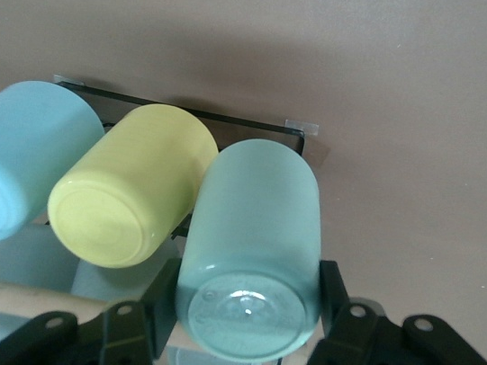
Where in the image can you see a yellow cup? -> (130, 190)
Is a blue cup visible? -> Yes.
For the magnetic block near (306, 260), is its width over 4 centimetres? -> No magnetic block in view, so I can't say.
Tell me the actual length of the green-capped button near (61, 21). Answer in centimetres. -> I can't answer that: there isn't a green-capped button in the photo.
